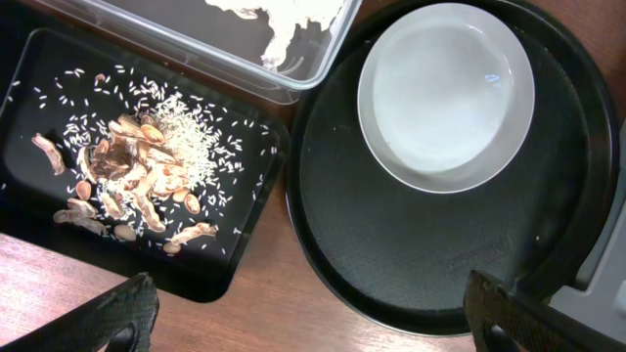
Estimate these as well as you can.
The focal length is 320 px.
point (209, 206) camera range = 320 mm
distance point (293, 145) to point (209, 206) = 105 mm
viewer distance to point (55, 223) = 304 mm
